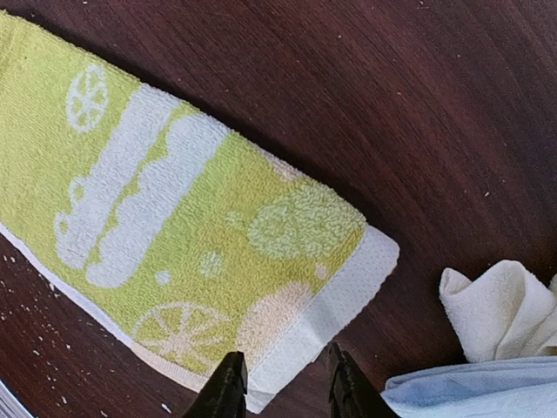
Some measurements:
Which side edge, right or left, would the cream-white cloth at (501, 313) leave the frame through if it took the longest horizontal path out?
Left
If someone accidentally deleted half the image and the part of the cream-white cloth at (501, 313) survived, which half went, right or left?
Left
